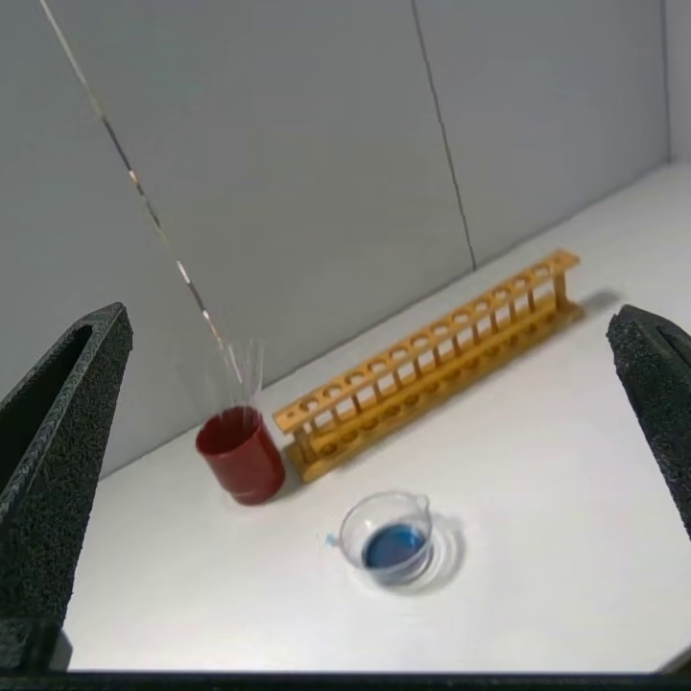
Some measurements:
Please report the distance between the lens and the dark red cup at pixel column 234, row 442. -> 0.722 m
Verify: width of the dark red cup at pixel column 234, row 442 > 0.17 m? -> Nope
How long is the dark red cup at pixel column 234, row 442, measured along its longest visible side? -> 0.113 m
